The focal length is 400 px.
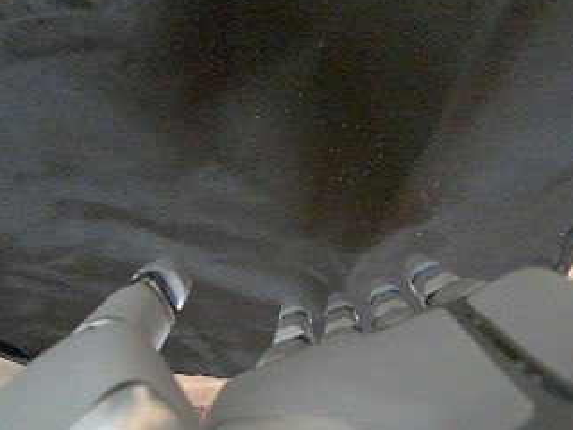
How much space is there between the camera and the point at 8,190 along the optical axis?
231 millimetres

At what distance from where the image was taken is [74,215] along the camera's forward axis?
0.817 feet

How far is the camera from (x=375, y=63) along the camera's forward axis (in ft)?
0.51

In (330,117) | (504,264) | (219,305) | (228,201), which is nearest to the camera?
(330,117)

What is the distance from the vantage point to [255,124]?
0.18m

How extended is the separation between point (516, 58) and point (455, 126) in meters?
0.03

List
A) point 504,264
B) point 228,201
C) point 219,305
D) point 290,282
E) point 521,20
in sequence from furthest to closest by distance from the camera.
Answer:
point 219,305 → point 290,282 → point 504,264 → point 228,201 → point 521,20

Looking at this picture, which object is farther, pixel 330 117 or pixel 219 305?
pixel 219 305

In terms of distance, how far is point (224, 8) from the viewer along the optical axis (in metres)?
0.14

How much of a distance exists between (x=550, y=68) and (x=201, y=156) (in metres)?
0.15

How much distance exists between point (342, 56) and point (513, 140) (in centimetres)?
8.8

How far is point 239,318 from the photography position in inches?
15.01

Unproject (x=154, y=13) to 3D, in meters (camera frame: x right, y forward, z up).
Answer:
(-0.046, 0.142, 0.065)

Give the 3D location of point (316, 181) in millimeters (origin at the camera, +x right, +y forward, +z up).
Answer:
(15, 211, 16)

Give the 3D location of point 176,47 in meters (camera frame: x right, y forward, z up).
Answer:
(-0.042, 0.152, 0.058)

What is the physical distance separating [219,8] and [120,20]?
0.04 metres

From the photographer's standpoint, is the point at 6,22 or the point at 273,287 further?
the point at 273,287

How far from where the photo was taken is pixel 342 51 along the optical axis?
150 millimetres

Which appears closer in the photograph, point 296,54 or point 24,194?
point 296,54

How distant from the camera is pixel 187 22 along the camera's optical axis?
0.14 metres

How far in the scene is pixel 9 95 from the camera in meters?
0.17

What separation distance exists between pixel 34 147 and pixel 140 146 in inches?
2.19

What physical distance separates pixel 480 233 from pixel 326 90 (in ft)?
0.45
